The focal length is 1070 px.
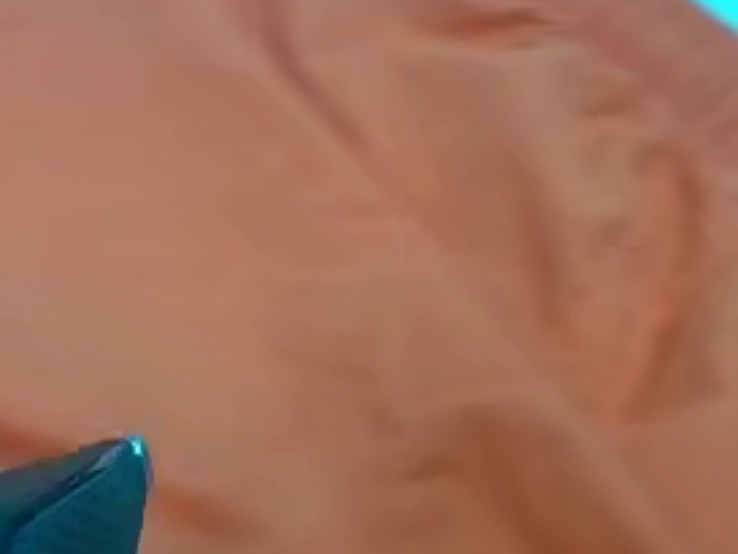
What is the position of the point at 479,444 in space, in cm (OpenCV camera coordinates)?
(2.1, 3.1, 19.6)

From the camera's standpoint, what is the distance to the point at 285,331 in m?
0.210

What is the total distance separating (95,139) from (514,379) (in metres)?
0.111

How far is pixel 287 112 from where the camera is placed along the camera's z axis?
25.5 cm

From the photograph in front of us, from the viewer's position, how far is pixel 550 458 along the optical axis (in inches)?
7.64

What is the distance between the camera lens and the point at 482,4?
0.285 m

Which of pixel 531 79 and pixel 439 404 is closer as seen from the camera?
pixel 439 404

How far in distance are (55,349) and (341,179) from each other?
7.5cm

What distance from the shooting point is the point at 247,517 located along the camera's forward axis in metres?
0.178

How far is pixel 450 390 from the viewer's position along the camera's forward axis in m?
0.205

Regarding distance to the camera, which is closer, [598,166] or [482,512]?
[482,512]

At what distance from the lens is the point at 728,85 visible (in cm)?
27.4

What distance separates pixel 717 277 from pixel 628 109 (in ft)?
0.182

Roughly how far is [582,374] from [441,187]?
0.190ft

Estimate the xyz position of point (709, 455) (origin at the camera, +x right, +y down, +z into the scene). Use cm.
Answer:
(6.5, 3.4, 19.7)

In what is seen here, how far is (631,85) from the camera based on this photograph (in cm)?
27.2

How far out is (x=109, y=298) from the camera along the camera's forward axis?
215mm

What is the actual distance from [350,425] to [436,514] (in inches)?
0.94

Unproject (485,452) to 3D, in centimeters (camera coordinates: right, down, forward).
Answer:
(2.2, 3.3, 19.4)

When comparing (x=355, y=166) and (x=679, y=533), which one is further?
(x=355, y=166)

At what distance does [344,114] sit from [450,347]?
0.231ft
